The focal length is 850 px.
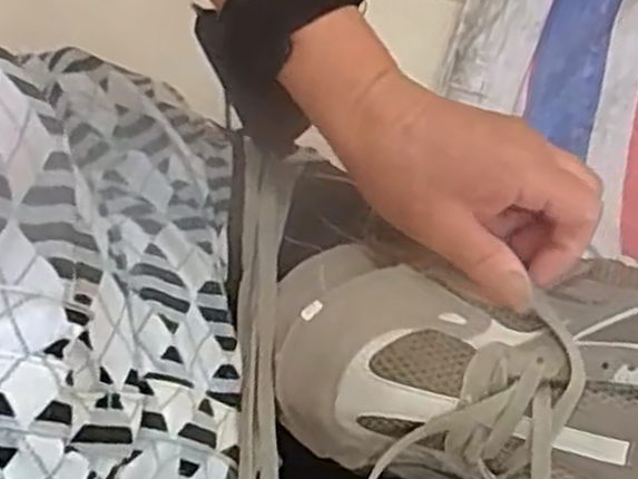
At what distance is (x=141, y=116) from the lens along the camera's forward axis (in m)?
0.431

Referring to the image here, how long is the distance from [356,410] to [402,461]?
2.04 inches

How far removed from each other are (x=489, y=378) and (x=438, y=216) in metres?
0.074

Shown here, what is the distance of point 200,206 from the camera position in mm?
415

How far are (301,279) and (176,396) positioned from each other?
3.33 inches

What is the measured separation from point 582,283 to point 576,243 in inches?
0.94

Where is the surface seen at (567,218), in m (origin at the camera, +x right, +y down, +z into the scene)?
(0.111, -0.009, 0.371)

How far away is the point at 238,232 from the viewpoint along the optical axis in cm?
41.4

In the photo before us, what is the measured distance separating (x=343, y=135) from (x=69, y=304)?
0.481 ft

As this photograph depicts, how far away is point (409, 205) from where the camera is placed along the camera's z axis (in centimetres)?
37.0

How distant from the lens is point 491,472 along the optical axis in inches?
14.28

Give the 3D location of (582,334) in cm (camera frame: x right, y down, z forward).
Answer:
(11.6, 4.2, 36.0)

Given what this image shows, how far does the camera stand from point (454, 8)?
3.008ft

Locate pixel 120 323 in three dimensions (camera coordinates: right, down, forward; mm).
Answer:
(-76, 34, 340)

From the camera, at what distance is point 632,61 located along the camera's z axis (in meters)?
0.840

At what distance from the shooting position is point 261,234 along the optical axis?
413 millimetres

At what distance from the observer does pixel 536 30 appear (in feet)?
2.907
